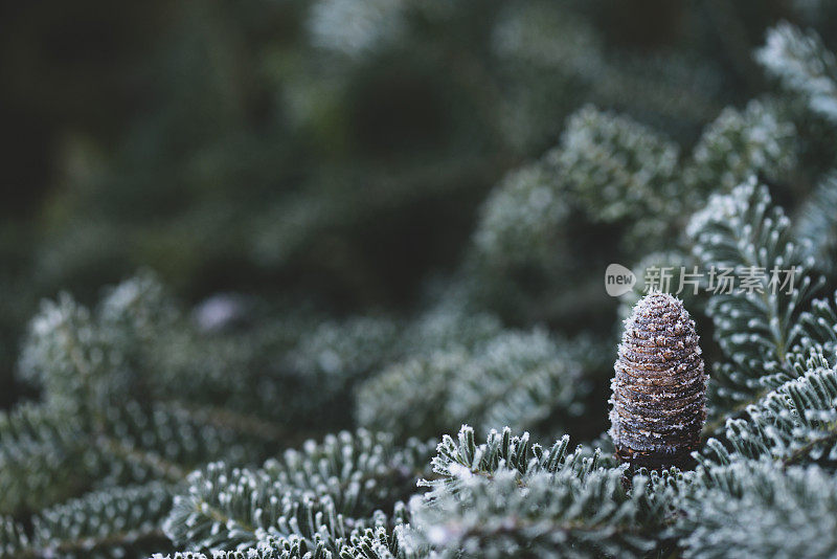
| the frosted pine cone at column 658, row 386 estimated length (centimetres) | 5.8 |
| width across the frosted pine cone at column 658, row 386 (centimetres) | 3.1 |
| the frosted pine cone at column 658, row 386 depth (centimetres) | 31.0 |
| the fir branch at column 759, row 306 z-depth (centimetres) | 35.3 |
